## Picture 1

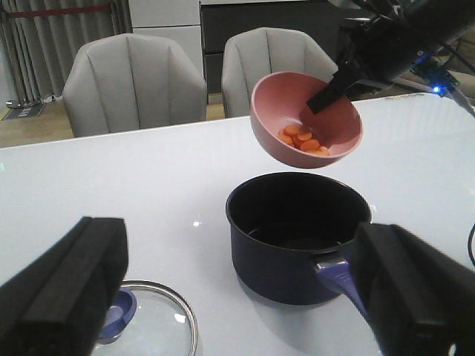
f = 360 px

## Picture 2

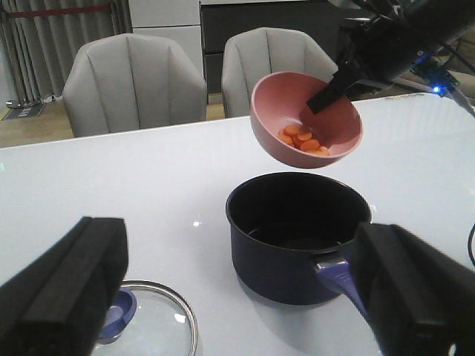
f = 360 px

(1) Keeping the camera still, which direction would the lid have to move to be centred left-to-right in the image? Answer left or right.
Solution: Right.
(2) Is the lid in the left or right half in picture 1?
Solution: Left.
